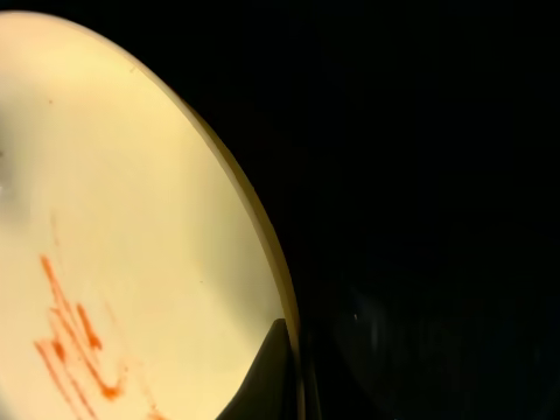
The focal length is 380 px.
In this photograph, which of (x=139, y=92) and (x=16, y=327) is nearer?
(x=139, y=92)

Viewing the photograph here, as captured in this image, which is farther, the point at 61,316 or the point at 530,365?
the point at 61,316

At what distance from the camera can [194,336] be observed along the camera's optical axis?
0.127 m

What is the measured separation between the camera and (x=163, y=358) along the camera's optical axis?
0.439 feet

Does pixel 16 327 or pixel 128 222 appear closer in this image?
pixel 128 222

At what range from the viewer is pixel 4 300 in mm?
166

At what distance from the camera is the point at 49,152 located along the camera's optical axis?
0.142 metres

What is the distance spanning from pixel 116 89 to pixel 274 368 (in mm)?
101

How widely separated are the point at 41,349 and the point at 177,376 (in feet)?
0.236

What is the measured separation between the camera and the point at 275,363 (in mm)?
70

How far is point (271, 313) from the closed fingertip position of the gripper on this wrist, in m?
0.018

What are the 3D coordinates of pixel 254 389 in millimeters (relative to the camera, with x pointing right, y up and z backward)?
(-4, -29, -62)

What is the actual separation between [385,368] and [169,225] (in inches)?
3.56

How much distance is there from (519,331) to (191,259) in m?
0.110

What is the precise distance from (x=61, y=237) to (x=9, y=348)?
0.212 ft

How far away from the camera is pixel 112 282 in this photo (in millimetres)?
140

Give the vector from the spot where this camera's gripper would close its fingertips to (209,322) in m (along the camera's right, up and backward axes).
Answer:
(-0.025, -0.002, -0.028)

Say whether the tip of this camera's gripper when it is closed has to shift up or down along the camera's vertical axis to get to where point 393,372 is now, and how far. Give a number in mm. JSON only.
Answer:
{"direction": "down", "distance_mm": 24}

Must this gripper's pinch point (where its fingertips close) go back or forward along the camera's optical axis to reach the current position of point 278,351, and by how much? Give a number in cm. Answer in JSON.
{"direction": "back", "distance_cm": 2.0}

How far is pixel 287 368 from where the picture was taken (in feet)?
0.231

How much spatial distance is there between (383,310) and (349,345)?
0.018m

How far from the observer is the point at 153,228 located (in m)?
0.127

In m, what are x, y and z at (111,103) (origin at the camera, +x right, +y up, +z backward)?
(-0.055, 0.035, -0.125)

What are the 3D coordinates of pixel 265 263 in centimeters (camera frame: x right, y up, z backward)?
(-0.4, -1.5, -11.1)

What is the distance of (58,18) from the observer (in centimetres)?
14.1
